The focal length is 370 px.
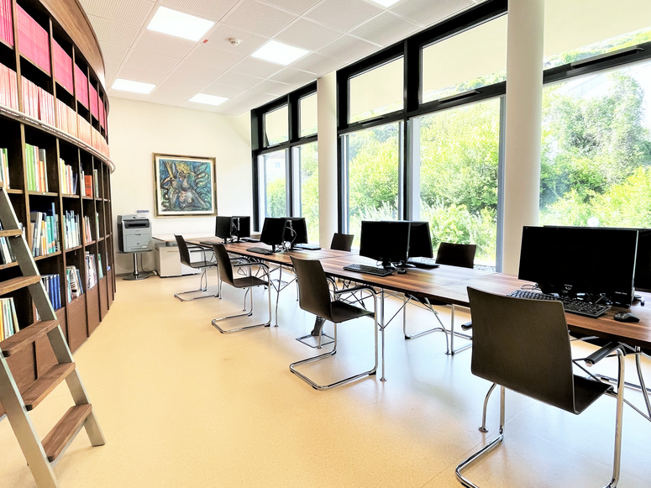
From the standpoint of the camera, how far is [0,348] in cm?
147

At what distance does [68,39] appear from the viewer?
3155 mm

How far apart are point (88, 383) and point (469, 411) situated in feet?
8.60

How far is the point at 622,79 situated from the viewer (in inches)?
126

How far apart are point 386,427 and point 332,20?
3986 mm

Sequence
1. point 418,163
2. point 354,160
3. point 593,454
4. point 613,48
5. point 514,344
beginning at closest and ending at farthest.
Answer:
point 514,344
point 593,454
point 613,48
point 418,163
point 354,160

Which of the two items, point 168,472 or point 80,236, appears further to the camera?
point 80,236

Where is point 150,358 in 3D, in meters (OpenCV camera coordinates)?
(-1.48, 0.96, 3.10)

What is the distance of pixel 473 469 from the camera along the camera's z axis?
5.85 feet

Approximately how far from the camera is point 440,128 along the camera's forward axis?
4636 mm

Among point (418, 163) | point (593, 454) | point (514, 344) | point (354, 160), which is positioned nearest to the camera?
point (514, 344)

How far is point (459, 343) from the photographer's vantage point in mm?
3414

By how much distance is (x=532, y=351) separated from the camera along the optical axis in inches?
60.2

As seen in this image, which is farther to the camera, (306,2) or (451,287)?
(306,2)

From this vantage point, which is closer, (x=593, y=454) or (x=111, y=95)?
(x=593, y=454)

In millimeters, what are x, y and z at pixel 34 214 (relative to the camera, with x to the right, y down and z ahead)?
(-2137, -219, 2661)

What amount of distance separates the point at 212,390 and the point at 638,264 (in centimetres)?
266

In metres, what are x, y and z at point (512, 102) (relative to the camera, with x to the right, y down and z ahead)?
(1.83, -1.39, 3.57)

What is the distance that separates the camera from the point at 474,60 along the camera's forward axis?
424 cm

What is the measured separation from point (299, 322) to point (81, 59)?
3.51 m

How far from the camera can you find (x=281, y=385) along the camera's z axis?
8.60 feet

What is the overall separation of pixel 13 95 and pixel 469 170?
427cm

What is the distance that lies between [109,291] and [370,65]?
4.85 metres
